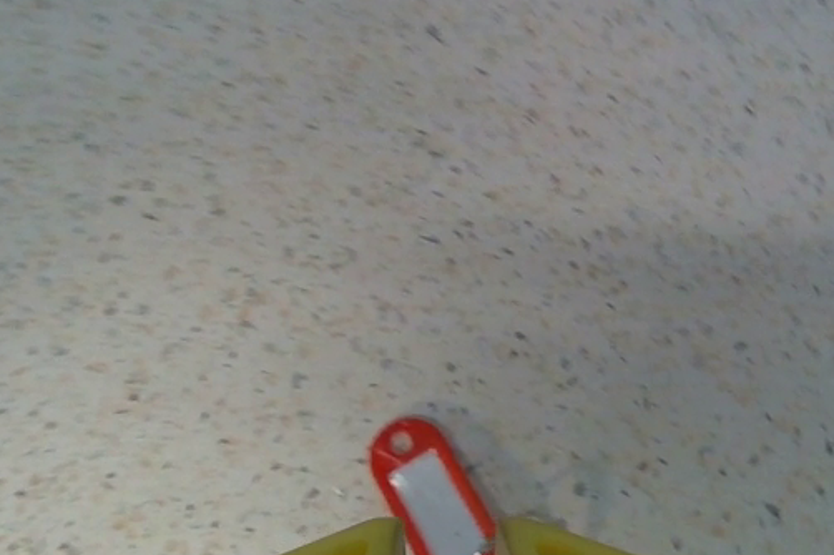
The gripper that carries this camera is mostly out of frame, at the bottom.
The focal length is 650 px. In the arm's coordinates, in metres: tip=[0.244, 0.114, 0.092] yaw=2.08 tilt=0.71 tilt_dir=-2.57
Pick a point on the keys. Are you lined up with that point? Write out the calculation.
Keys: pixel (436, 507)
Where the gripper would land if lowered straight down: (466, 516)
Error right in the picture ≈ -0.008 m
Error up in the picture ≈ 0.002 m
Picture right, in the arm's axes = (cos(yaw), sin(yaw)) = (cos(2.08), sin(2.08)) = (-0.487, 0.873)
Picture up, in the arm's axes = (-sin(yaw), cos(yaw)) = (-0.873, -0.487)
Move = error right * picture right + error up * picture up = -0.008 * (-0.487, 0.873) + 0.002 * (-0.873, -0.487) = (0.002, -0.008) m
Target = tip + move = (0.244, 0.114) + (0.002, -0.008) = (0.246, 0.106) m
Length of the move = sqrt(0.002^2 + (-0.008)^2) = 0.008 m
Lined up (within 0.02 m)? 0.008 < 0.02, so yes
